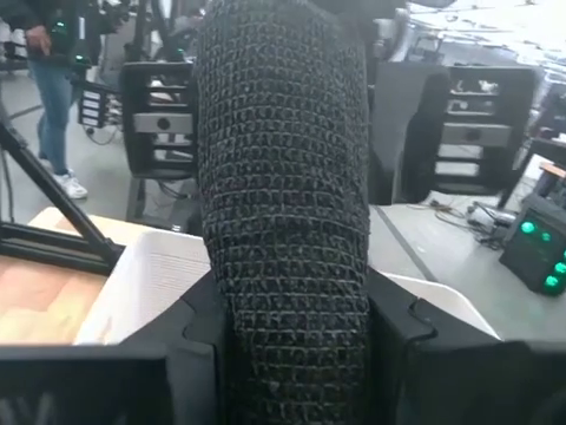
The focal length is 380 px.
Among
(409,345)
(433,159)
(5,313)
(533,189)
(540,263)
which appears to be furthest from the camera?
(533,189)

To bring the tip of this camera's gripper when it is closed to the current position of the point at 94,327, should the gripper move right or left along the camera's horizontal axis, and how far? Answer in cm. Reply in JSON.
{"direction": "left", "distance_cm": 12.8}

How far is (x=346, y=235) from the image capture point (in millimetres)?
85

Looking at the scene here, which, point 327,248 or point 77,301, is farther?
point 77,301

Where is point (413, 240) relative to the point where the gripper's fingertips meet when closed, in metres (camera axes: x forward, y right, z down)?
(3.155, 1.060, 0.208)

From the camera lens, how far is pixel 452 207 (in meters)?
4.115

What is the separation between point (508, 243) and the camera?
320.8cm

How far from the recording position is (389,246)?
3067 millimetres

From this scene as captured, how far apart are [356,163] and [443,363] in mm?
50

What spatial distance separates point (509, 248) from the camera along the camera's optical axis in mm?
3185

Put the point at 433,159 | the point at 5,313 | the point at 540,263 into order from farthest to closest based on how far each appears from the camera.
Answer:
the point at 540,263 > the point at 5,313 > the point at 433,159

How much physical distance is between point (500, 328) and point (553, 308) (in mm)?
691

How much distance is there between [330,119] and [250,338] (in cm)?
5.1

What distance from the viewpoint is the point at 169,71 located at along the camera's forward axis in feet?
0.608

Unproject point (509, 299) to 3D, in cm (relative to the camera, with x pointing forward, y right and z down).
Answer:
(275.2, 154.1, 59.1)

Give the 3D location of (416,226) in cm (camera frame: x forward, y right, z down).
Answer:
(355.5, 118.6, 12.0)

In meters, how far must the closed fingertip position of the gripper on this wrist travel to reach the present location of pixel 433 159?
0.105

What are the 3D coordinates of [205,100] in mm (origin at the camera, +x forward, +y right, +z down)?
(94, -19, -27)

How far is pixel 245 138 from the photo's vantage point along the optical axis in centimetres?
8.6

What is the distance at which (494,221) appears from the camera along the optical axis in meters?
3.594

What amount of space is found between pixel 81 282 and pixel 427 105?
59.8 centimetres

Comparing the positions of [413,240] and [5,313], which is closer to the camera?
[5,313]

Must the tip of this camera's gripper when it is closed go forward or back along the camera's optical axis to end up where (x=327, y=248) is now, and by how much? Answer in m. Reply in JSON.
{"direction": "back", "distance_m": 0.028}

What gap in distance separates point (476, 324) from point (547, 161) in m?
3.484

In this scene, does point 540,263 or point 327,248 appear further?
point 540,263

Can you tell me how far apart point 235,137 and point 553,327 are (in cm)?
309.2

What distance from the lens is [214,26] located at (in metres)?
0.094
